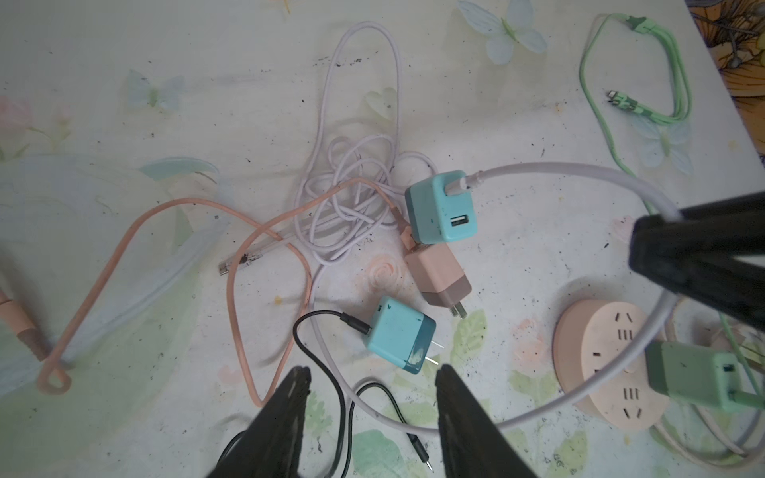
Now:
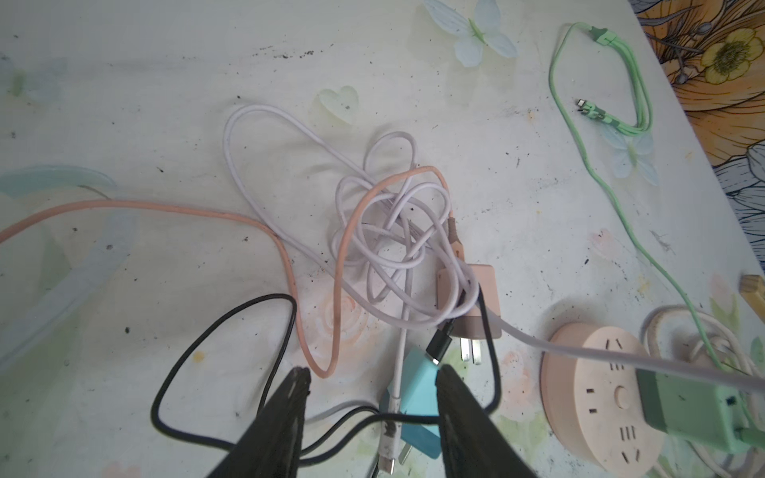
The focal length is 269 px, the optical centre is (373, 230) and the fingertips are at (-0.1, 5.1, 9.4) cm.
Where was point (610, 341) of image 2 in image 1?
[620, 315]
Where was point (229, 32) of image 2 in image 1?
[294, 47]
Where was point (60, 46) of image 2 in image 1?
[178, 66]
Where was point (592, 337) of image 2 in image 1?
[602, 309]
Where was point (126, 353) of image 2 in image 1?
[230, 293]
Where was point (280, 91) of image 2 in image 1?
[334, 95]
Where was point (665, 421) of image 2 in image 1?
[667, 385]
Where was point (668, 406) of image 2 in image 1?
[671, 372]
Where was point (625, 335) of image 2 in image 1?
[636, 310]
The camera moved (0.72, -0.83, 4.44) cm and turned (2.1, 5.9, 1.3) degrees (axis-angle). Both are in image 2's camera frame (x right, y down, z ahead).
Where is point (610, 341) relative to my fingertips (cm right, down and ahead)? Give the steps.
Same point in image 1: (620, 315)
Lens distortion: small
Corrected for the turn = (620, 315) rotated by (-2.1, -5.9, -1.3) degrees = (577, 313)
Parallax in x = 577 - 610 = -33 px
Pixels from centre = 577 - 373 = 204 px
Depth = (focal length · move right - pixels from centre · move ahead) / parallax = (269 · 0.72 - 204 · 4.44) / (-33) = (193.68 - 905.76) / (-33) = -712.08 / (-33) = 21.6 cm
Right of the camera ≈ 19.2 cm
Down from the camera ≈ 8.4 cm
Offset = (right, down, depth) - fingertips = (19.2, 8.4, 21.6) - (-0.1, 5.1, 9.4) = (19.3, 3.3, 12.2) cm
If I closed now, would that point be between the fingertips? no
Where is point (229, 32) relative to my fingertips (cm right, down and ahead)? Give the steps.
Same point in image 1: (294, 47)
Lens distortion: small
Corrected for the turn = (294, 47) rotated by (-2.1, -5.9, -1.3) degrees = (261, 57)
Parallax in x = 261 - 229 = 32 px
Pixels from centre = 261 - 373 = -112 px
Depth = (focal length · move right - pixels from centre · move ahead) / parallax = (269 · 0.72 - (-112) · 4.44) / 32 = (193.68 - (-497.28)) / 32 = 690.96 / 32 = 21.6 cm
Right of the camera ≈ -11.6 cm
Down from the camera ≈ -14.9 cm
Offset = (right, down, depth) - fingertips = (-11.6, -14.9, 21.6) - (-0.1, 5.1, 9.4) = (-11.5, -20.0, 12.2) cm
If I closed now, would that point be between the fingertips? no
